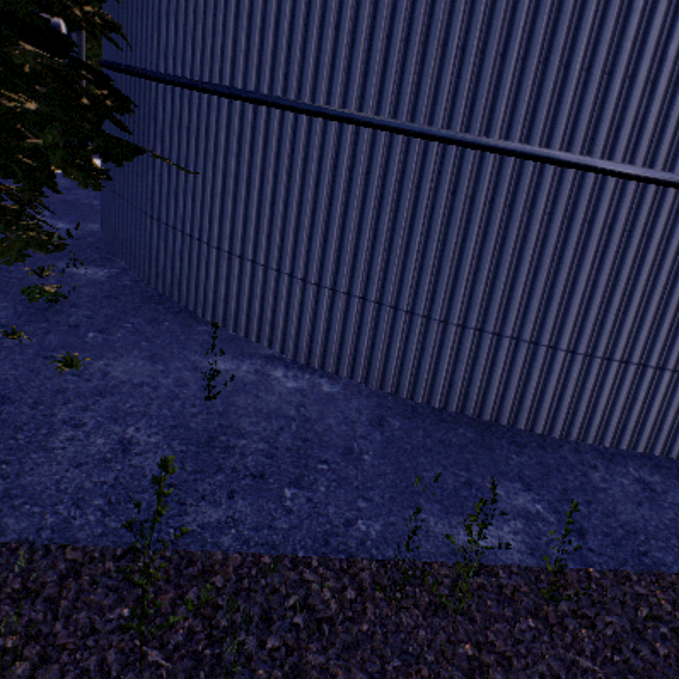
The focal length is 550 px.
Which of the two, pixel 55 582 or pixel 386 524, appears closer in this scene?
pixel 55 582

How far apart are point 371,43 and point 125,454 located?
4.20 meters

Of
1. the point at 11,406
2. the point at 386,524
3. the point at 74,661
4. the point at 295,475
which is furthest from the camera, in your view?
the point at 11,406

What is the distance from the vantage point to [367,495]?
4.55 metres

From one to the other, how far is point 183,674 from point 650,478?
4.40 meters

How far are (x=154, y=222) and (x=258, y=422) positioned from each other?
3.73 m

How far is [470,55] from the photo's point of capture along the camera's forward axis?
4580 millimetres

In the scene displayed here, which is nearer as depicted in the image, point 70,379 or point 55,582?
point 55,582

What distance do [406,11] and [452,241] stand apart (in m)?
2.17

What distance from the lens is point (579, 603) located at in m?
3.65

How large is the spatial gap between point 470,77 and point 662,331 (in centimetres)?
308

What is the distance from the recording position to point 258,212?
6.24m

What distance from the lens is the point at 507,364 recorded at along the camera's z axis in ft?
18.1

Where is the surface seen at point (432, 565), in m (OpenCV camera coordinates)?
(0.67, 1.54, 3.89)

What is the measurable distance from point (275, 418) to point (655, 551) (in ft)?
11.3

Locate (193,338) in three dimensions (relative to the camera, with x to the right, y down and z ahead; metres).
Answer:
(-1.66, -0.05, 6.71)

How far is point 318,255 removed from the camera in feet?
19.5

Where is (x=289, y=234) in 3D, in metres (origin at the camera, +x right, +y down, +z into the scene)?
(-0.53, -1.19, 6.08)

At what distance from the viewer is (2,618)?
10.6ft

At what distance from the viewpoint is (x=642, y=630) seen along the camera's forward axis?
346 cm

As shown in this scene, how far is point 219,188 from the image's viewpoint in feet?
21.3

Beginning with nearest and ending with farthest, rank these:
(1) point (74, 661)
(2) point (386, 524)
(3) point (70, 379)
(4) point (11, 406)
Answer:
(1) point (74, 661), (2) point (386, 524), (4) point (11, 406), (3) point (70, 379)

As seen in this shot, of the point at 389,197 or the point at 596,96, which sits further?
the point at 389,197
